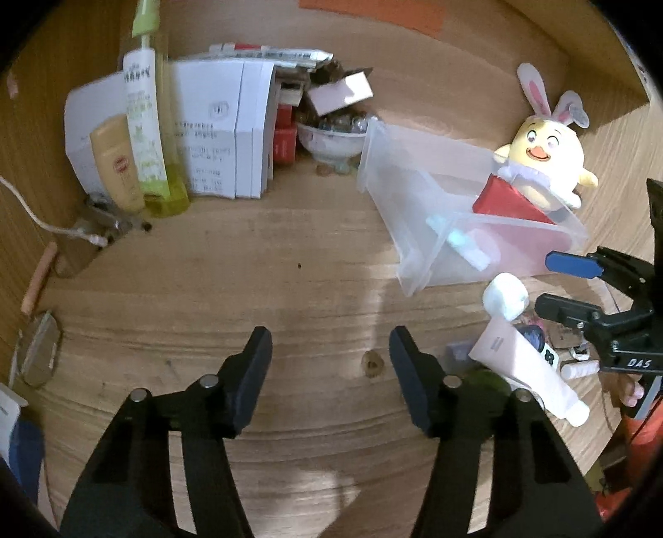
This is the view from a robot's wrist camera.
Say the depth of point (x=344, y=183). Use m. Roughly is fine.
0.28
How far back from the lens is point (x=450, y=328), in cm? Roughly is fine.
17
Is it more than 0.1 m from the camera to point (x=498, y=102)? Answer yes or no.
Yes
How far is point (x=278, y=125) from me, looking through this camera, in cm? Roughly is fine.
23
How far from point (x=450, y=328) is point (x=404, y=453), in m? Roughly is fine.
0.10
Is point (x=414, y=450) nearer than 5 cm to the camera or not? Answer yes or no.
No
